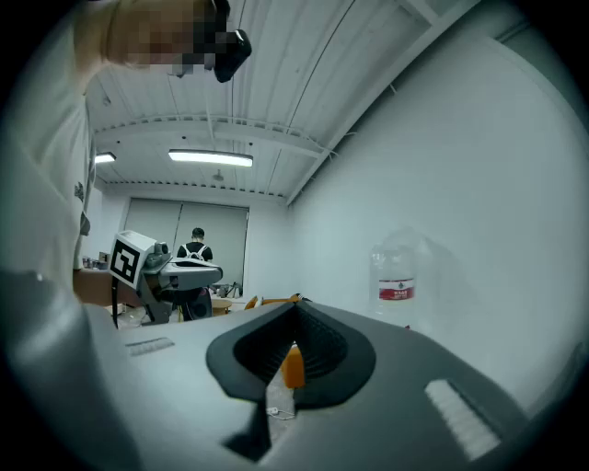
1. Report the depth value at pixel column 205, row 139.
5.2 ft
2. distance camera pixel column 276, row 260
10.5 ft
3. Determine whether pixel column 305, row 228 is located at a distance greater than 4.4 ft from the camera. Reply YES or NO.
YES
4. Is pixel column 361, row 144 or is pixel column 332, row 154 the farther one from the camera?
pixel column 332, row 154
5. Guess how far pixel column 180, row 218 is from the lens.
9.5 ft
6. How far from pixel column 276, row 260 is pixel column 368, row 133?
9.5 ft
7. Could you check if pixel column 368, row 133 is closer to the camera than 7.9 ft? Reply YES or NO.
YES
